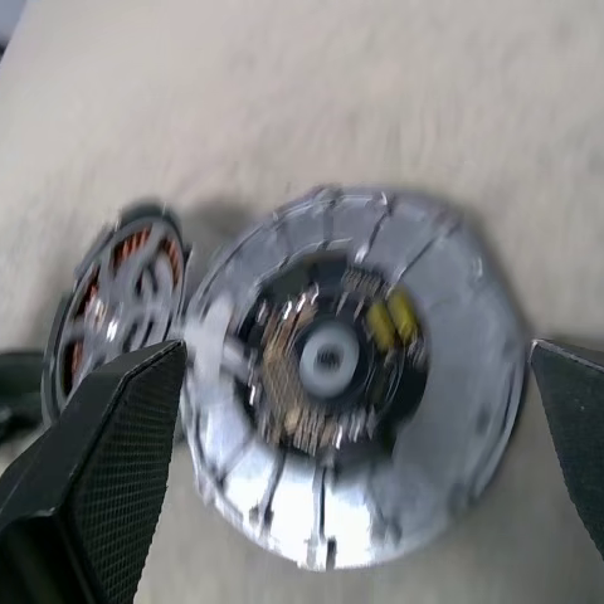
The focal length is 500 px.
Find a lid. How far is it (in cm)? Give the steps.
Pixel: (347, 365)
Edges: (346, 566), (360, 188)
Size in the image = √((360 − 346)² + (566 − 188)²) = 378 px
True size ≈ 9.0 cm
Depth = focal length × true size ÷ size in the image = 500 × 9.0 ÷ 378 = 11.9 cm
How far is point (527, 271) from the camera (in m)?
0.112
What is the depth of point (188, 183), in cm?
22.0
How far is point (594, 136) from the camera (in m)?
0.114
